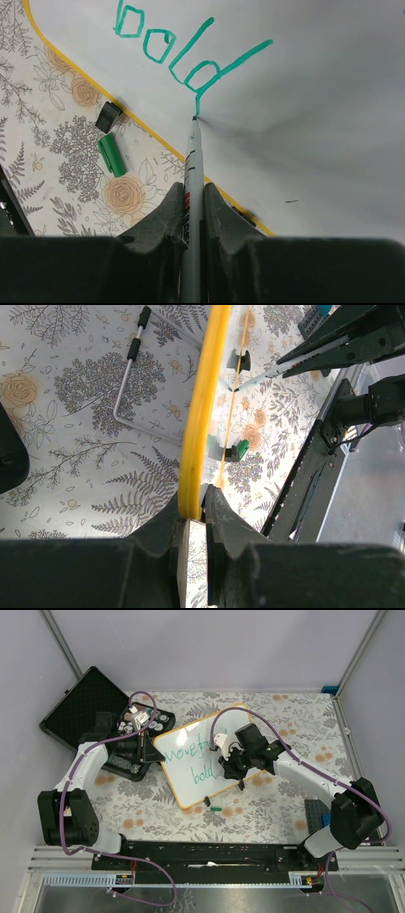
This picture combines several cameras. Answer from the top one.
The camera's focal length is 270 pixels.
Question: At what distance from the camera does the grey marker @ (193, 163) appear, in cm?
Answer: Looks like 14.5 cm.

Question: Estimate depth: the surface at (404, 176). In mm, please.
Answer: It's about 130 mm away.

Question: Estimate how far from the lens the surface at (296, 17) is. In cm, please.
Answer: Roughly 11.1 cm.

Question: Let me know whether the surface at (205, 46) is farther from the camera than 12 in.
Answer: No.

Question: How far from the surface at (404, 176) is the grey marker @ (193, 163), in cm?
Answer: Around 10.1 cm, point to point.

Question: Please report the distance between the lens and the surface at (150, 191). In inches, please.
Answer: I'd say 10.5 in.

